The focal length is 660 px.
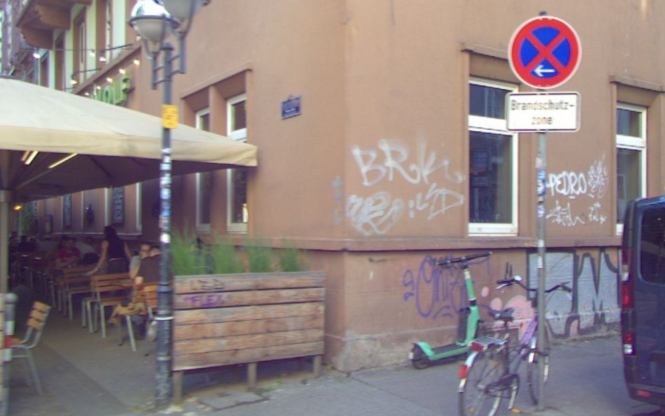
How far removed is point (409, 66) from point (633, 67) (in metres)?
4.38

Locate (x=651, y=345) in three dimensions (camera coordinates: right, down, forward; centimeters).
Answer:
(251, 104, 528)

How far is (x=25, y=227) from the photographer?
22.4 m

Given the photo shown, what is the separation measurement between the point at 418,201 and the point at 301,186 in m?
1.35

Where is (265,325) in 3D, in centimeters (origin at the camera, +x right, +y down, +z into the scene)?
(-65, 109, 632)

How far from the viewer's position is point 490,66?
8.28 metres

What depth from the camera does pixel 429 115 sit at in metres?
7.65

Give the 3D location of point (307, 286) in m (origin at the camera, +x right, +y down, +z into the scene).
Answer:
(-0.26, 0.77, 6.68)

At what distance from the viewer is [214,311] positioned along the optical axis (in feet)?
20.1

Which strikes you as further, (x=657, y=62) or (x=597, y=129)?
(x=657, y=62)

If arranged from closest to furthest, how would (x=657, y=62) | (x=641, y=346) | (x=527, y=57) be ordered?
(x=641, y=346)
(x=527, y=57)
(x=657, y=62)

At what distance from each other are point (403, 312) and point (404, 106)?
2.22 m

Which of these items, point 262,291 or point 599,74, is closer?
point 262,291

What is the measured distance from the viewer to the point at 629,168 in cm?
1062

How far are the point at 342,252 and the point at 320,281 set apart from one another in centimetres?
39

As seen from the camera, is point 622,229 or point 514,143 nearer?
point 622,229

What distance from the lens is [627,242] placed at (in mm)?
5579

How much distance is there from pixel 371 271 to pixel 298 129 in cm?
181

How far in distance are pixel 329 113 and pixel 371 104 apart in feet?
1.52

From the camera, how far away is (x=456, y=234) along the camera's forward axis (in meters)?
7.82

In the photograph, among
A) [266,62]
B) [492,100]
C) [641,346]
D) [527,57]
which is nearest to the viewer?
[641,346]

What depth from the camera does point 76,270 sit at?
437 inches

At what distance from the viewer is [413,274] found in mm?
7450
